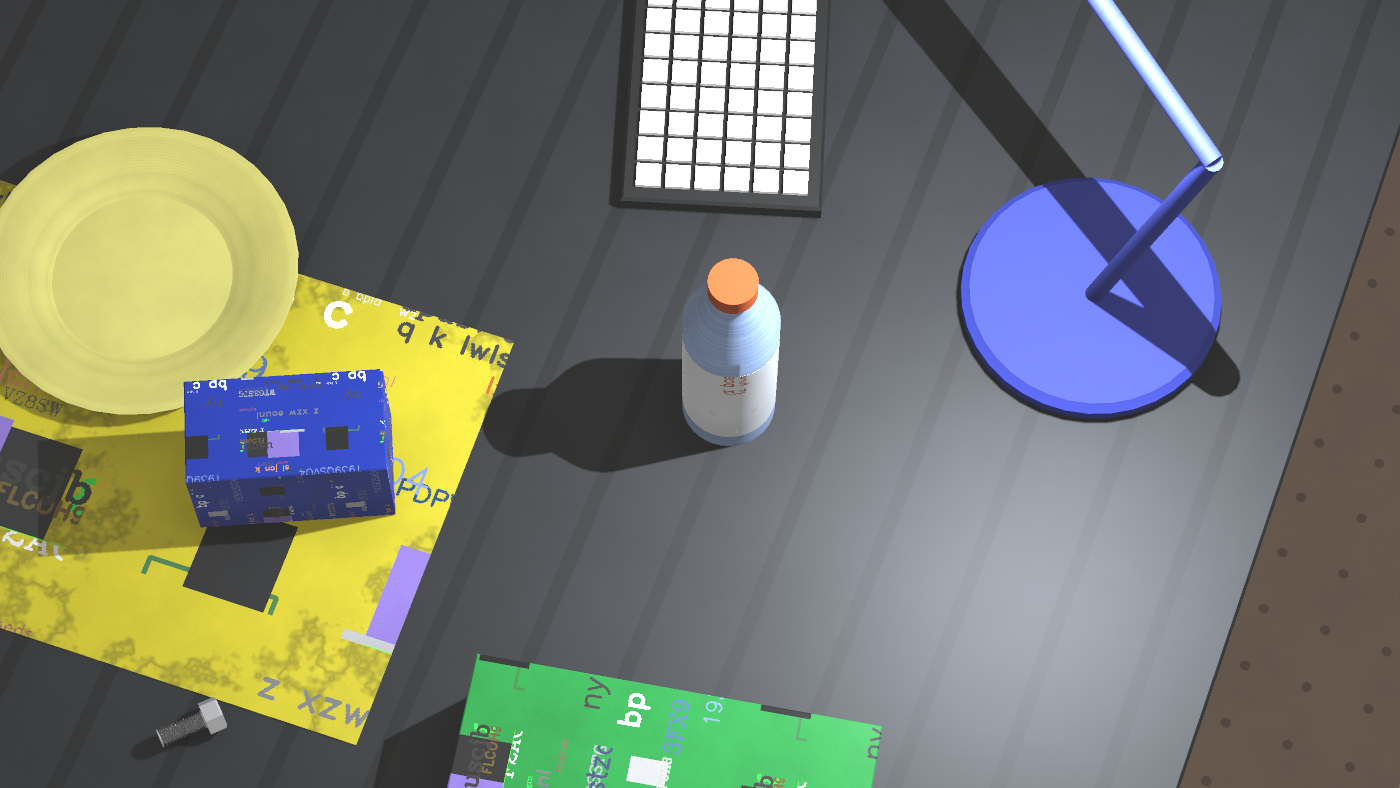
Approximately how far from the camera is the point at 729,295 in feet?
6.856

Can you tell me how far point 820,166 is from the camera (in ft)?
7.583

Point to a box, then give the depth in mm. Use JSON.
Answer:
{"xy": [289, 448], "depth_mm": 2163}

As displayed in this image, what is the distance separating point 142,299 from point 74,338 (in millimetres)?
50

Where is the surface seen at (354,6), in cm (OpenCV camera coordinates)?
(-22.9, -25.7, 237.1)

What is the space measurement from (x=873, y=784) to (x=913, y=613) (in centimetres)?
11.3

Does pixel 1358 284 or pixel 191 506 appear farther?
pixel 1358 284

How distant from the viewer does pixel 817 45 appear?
2.346 m

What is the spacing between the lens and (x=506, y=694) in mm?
2113

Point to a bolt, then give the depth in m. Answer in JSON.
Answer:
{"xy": [193, 723], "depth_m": 2.162}

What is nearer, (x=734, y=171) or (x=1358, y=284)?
(x=734, y=171)

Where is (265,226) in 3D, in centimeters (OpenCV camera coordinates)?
(-27.8, -10.7, 229.1)

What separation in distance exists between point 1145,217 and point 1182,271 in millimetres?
44

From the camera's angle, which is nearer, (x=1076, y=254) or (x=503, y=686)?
(x=503, y=686)

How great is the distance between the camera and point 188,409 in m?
2.172

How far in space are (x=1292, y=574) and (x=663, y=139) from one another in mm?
912

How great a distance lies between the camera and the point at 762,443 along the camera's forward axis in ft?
7.382

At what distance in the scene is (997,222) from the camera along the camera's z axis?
90.23 inches

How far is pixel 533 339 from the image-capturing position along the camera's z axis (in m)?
2.277
